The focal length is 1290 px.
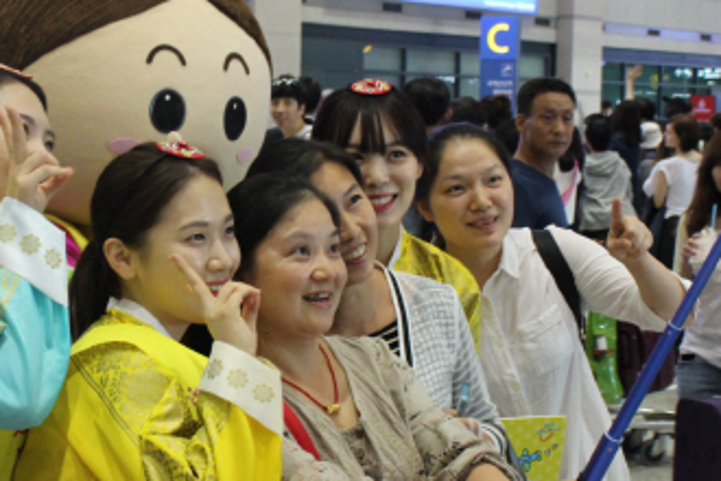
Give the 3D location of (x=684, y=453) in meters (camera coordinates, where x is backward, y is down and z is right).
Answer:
(-3.77, 0.61, 0.92)

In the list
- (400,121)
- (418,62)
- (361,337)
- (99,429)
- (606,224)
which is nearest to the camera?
(99,429)

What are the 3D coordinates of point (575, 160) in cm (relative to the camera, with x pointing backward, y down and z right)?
(-605, -37, 99)

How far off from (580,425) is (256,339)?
127cm

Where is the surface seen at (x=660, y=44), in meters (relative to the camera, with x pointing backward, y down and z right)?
(-19.47, -2.89, 4.42)

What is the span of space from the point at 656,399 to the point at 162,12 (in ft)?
18.2

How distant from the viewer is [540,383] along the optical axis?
9.10 feet

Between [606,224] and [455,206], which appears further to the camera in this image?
[606,224]

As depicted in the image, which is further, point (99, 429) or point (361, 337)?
point (361, 337)

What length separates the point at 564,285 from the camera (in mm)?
2840

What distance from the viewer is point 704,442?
3.71m

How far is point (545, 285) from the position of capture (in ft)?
9.19

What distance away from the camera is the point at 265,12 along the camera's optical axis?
41.4ft

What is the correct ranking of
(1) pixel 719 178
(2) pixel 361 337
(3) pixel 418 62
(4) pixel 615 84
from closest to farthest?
1. (2) pixel 361 337
2. (1) pixel 719 178
3. (3) pixel 418 62
4. (4) pixel 615 84

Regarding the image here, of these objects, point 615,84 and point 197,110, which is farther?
point 615,84

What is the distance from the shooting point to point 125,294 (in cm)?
178

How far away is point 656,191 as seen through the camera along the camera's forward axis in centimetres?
713

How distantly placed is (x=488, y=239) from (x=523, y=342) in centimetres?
26

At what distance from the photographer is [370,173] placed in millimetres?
2478

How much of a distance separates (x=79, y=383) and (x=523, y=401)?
129 cm

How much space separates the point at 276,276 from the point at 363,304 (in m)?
0.44

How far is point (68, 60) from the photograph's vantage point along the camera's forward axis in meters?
2.11

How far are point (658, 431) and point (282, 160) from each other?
396 cm
